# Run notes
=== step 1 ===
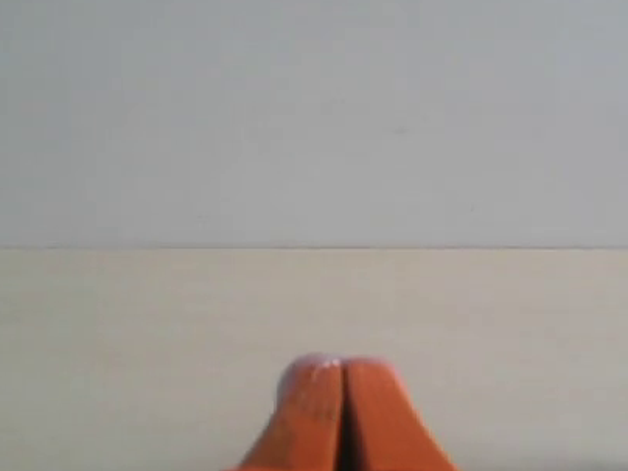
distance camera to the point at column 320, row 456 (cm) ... 8.8
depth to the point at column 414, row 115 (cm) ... 64.0
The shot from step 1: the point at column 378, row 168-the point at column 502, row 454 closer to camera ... point at column 502, row 454
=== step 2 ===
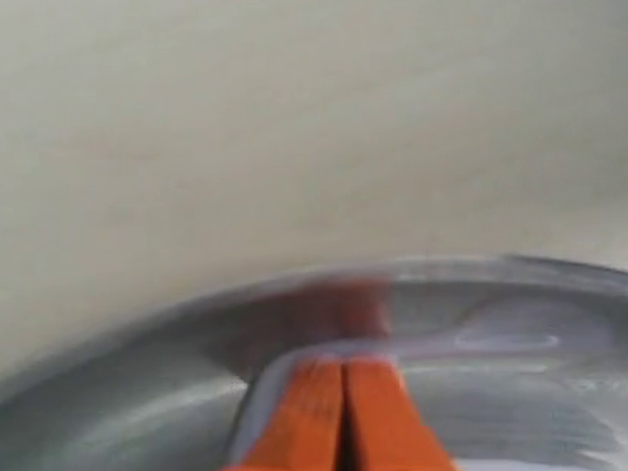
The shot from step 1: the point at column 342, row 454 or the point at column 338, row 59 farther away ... point at column 338, row 59
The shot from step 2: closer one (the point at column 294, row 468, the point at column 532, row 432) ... point at column 294, row 468
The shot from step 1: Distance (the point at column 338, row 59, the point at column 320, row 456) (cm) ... 54.3
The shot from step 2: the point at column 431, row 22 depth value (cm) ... 12.3
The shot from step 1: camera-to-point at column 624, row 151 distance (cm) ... 67.2
